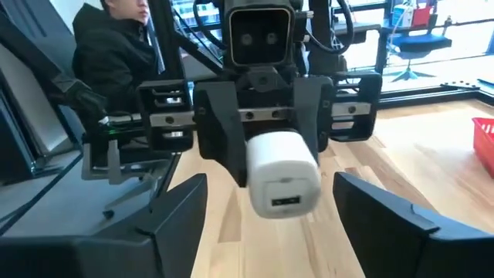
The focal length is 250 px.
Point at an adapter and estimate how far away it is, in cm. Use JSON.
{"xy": [282, 177], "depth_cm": 10.1}
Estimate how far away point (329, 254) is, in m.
0.30
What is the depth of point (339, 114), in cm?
19.7
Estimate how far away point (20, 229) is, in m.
1.57
